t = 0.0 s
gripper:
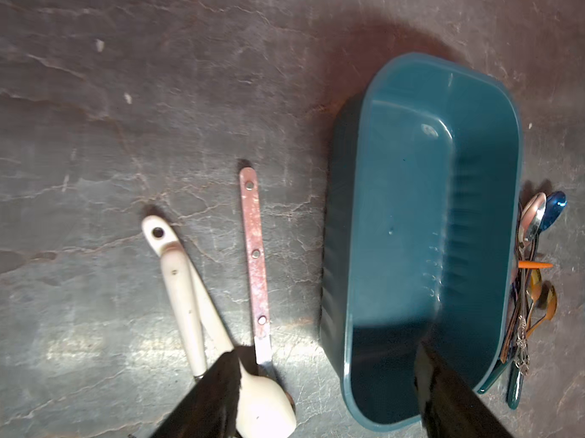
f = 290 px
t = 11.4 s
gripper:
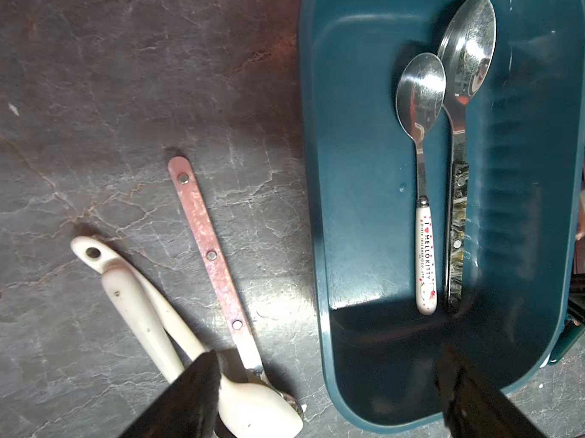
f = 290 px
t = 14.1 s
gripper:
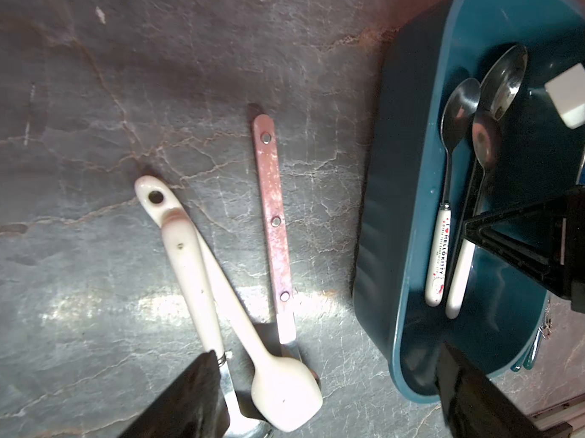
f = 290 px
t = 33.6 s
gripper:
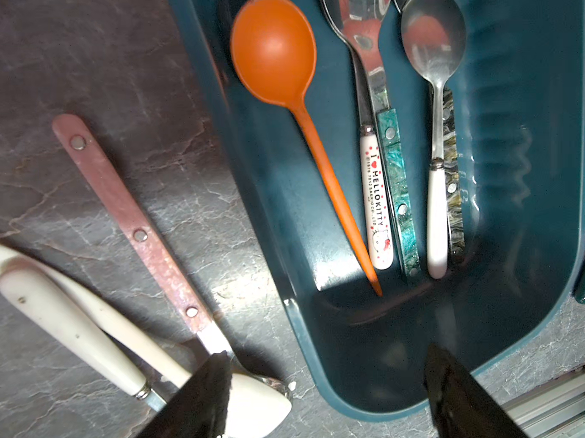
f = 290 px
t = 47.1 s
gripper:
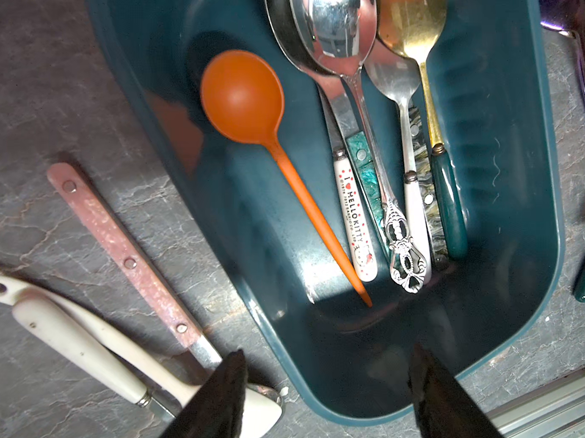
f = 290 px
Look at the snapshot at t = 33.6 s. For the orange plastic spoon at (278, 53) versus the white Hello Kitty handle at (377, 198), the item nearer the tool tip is the white Hello Kitty handle.
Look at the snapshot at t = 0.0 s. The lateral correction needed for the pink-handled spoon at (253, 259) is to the left.
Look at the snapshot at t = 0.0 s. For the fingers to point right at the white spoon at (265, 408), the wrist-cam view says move down.
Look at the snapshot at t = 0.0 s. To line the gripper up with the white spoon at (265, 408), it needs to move 4.4 cm left.
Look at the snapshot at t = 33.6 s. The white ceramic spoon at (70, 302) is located 13.0 cm from the end effector's fingertips.
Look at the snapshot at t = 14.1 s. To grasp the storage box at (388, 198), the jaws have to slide right.
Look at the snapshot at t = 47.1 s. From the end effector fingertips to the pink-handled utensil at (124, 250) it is 12.7 cm.
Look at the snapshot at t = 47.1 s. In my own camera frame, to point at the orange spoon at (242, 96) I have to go up.
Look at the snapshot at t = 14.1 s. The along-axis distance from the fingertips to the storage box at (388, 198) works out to 9.2 cm.
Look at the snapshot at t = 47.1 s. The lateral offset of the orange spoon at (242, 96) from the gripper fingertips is 4.4 cm left.
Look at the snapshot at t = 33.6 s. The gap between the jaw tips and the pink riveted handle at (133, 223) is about 11.1 cm.
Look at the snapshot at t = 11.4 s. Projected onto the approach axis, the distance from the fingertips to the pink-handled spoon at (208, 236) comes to 8.2 cm.
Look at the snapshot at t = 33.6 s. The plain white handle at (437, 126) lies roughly 13.8 cm from the fingertips.
